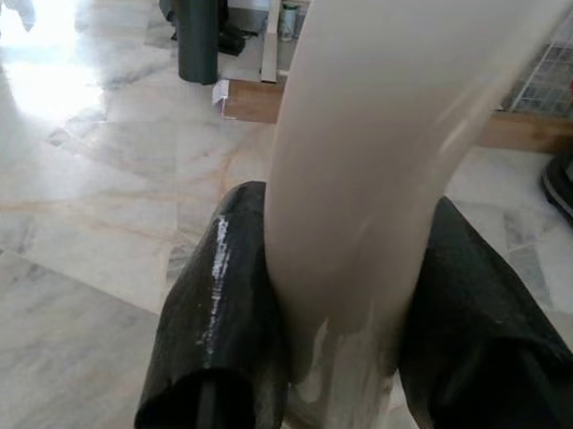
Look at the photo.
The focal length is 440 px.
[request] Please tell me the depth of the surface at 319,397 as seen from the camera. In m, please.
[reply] roughly 0.075 m
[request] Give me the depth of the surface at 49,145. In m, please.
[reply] roughly 1.055 m
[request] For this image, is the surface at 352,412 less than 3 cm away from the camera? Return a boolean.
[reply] false
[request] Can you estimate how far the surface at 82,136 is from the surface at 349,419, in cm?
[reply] roughly 117.1 cm
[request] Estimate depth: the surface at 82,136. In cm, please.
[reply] roughly 109.4 cm
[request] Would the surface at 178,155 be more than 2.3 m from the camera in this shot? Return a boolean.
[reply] false
